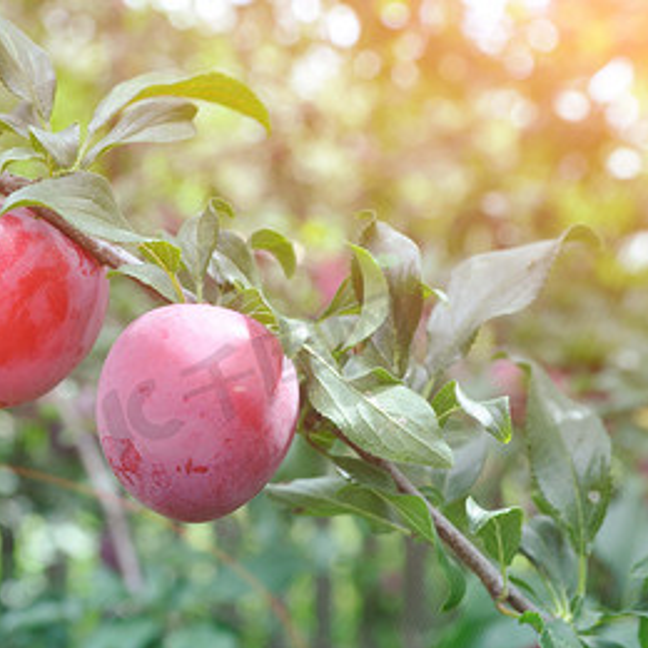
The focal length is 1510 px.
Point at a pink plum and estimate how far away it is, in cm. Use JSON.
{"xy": [195, 409], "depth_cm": 30.7}
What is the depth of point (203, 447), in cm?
30.8
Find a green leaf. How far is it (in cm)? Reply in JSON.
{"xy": [567, 459], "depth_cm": 35.5}
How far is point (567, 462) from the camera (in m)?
0.354
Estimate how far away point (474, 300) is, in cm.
35.0
